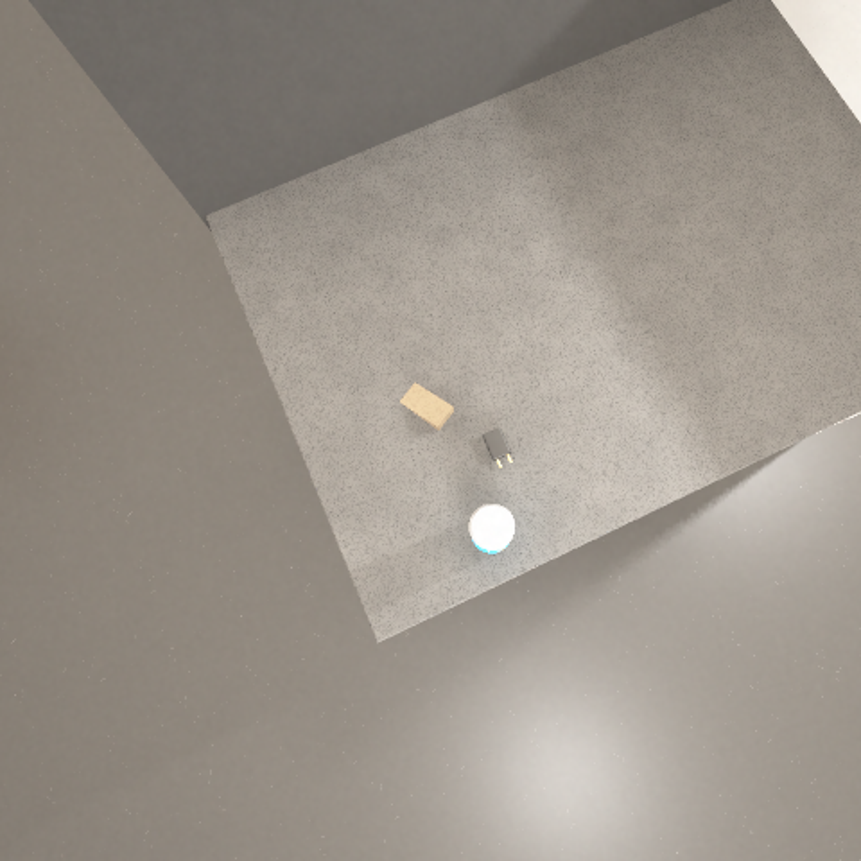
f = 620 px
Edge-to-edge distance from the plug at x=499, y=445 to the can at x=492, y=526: 7.3 cm
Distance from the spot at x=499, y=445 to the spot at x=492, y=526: 17.7 cm
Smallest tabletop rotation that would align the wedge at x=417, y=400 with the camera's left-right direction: 38°
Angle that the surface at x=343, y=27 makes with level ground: 90°
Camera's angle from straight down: 15°
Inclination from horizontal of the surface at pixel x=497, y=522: 0°
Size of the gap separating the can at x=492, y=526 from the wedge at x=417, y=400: 15.9 cm
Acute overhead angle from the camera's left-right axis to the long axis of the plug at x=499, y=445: 68°
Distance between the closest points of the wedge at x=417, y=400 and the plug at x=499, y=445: 6.6 cm
